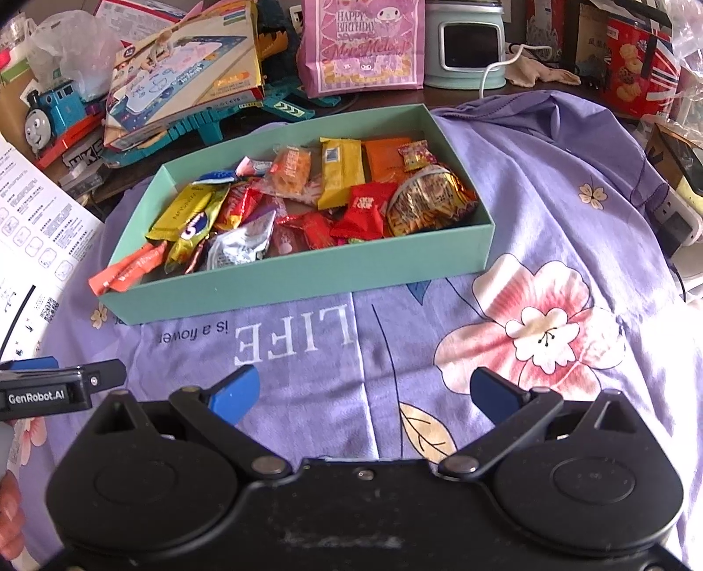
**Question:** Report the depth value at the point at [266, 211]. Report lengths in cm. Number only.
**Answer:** 33.0

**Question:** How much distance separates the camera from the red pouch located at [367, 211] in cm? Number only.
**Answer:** 29.0

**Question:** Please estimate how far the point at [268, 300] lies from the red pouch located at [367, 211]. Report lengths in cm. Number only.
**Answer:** 11.9

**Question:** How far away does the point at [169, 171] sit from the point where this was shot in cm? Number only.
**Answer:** 39.7

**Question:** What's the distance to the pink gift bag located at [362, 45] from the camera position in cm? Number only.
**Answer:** 41.1

